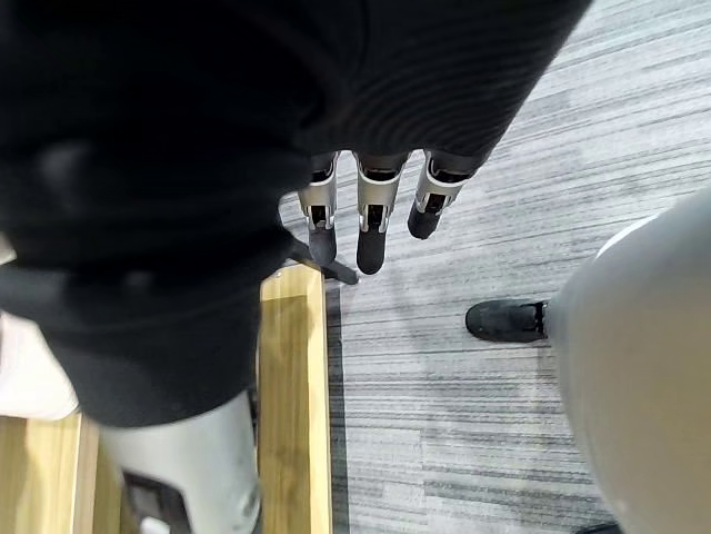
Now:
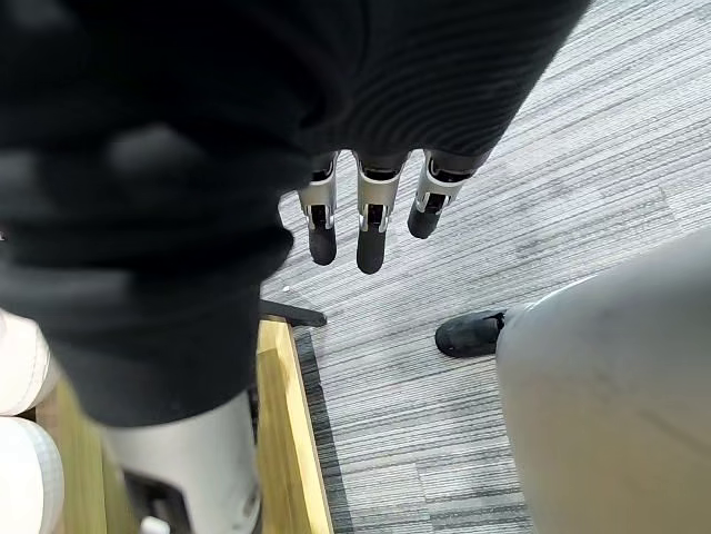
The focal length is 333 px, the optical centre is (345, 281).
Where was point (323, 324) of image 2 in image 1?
[355, 282]
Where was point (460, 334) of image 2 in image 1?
[493, 317]
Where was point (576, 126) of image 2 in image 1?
[667, 122]
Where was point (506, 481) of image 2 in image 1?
[507, 466]
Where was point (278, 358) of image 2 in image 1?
[306, 305]
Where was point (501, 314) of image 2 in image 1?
[541, 304]
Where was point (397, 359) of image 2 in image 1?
[421, 330]
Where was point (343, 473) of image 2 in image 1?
[347, 426]
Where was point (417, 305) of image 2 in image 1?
[453, 281]
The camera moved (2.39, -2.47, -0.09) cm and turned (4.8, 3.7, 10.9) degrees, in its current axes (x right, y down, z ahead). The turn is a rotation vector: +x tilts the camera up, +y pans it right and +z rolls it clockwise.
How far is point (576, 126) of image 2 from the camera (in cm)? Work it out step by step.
Same point in image 1: (667, 122)
Lens distortion: too large to triangulate
Depth ≈ 51.7 cm
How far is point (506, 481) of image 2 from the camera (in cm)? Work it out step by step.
Same point in image 1: (507, 466)
Lens distortion: small
With the camera's turn undone = (507, 466) rotated by (-4.8, -3.7, -10.9) degrees = (523, 464)
Shift in x = 523 − 506 = 17 px
Pixels from centre = 523 − 345 = 178 px
Depth = (focal length × move right − pixels from centre × move ahead) / shift = (333 × 2.39 − 178 × (-0.09)) / 17 = (795.87 − (-16.02)) / 17 = 811.89 / 17 = 47.8 cm
